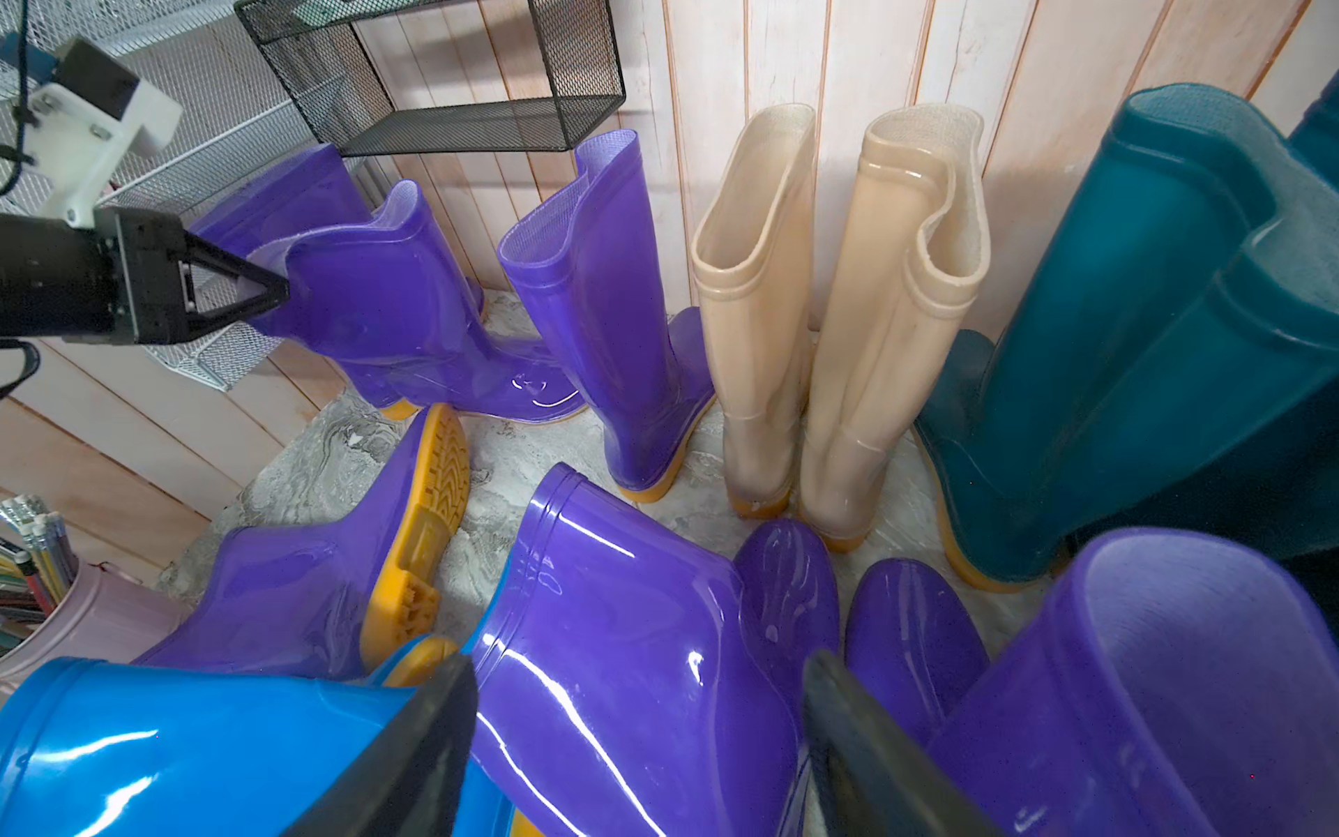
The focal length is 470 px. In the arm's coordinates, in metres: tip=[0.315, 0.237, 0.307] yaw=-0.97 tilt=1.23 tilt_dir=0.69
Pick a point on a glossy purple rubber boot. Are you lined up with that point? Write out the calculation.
Glossy purple rubber boot: pixel (639, 649)
Going straight down, the gripper lands at: (726, 800)
Gap right in the picture: about -0.035 m
Gap up in the picture: about 0.053 m
Picture right, in the arm's axes = (cos(yaw), sin(yaw)) = (cos(-0.97), sin(-0.97)) = (0.565, -0.825)
Picture up, in the arm's axes = (-sin(yaw), cos(yaw)) = (0.825, 0.565)
Move = gap right * picture right + gap up * picture up = -0.035 * (0.565, -0.825) + 0.053 * (0.825, 0.565) = (0.024, 0.059) m
New position = tip + move = (0.315, 0.237) + (0.024, 0.059) = (0.339, 0.296) m
Length of the move = sqrt(0.024^2 + 0.059^2) = 0.064 m
Lined up (within 0.02 m)? 0.064 >= 0.02, so no
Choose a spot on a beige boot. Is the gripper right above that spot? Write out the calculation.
Beige boot: pixel (913, 259)
Going straight down, the gripper lands at: (726, 800)
Gap right in the picture: about 0.110 m
Gap up in the picture: about 0.151 m
Picture right, in the arm's axes = (cos(yaw), sin(yaw)) = (cos(-0.97), sin(-0.97)) = (0.565, -0.825)
Picture up, in the arm's axes = (-sin(yaw), cos(yaw)) = (0.825, 0.565)
Move = gap right * picture right + gap up * picture up = 0.110 * (0.565, -0.825) + 0.151 * (0.825, 0.565) = (0.187, -0.005) m
New position = tip + move = (0.315, 0.237) + (0.187, -0.005) = (0.502, 0.232) m
Length of the move = sqrt(0.187^2 + (-0.005)^2) = 0.187 m
Lined up (within 0.02 m)? 0.187 >= 0.02, so no
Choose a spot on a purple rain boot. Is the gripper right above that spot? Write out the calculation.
Purple rain boot: pixel (579, 251)
Going straight down, the gripper lands at: (726, 800)
Gap right in the picture: about -0.051 m
Gap up in the picture: about 0.236 m
Picture right, in the arm's axes = (cos(yaw), sin(yaw)) = (cos(-0.97), sin(-0.97)) = (0.565, -0.825)
Picture up, in the arm's axes = (-sin(yaw), cos(yaw)) = (0.825, 0.565)
Move = gap right * picture right + gap up * picture up = -0.051 * (0.565, -0.825) + 0.236 * (0.825, 0.565) = (0.166, 0.175) m
New position = tip + move = (0.315, 0.237) + (0.166, 0.175) = (0.481, 0.412) m
Length of the move = sqrt(0.166^2 + 0.175^2) = 0.241 m
Lined up (within 0.02 m)? 0.241 >= 0.02, so no
